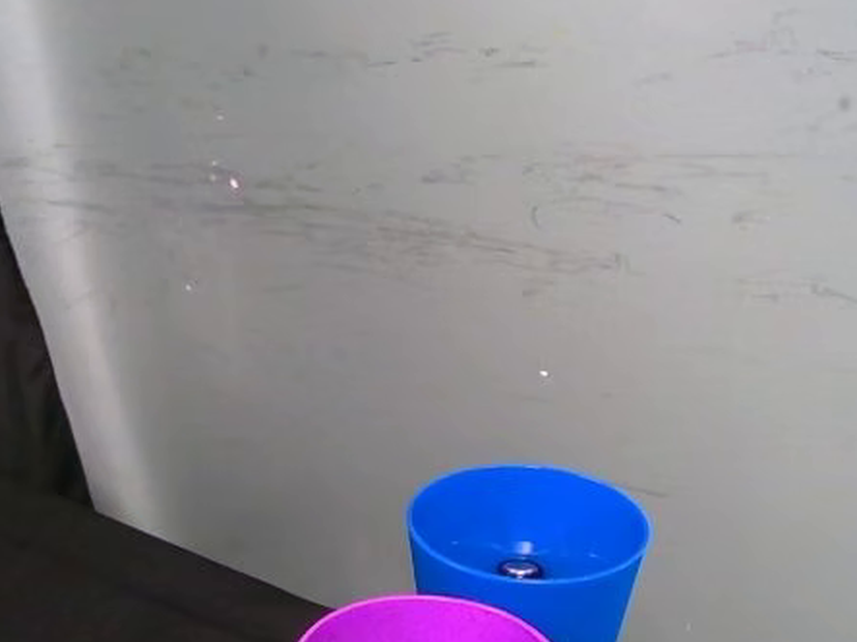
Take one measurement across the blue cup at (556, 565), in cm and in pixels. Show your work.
Physical size ≈ 6.3 cm
Edges: (432, 484), (625, 610)
Size in the image = sqrt((625 - 432)^2 + (610 - 484)^2) = 230 px
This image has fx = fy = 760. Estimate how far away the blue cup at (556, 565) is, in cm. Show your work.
Distance = focal length * physical size / size in the image = 760 * 6.3 / 230 = 20.8 cm
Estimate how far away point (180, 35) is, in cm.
69.9
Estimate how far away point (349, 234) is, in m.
0.686
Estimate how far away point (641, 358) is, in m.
0.586
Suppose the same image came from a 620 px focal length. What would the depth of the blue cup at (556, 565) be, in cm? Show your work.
Distance = focal length * physical size / size in the image = 620 * 6.3 / 230 = 17.0 cm
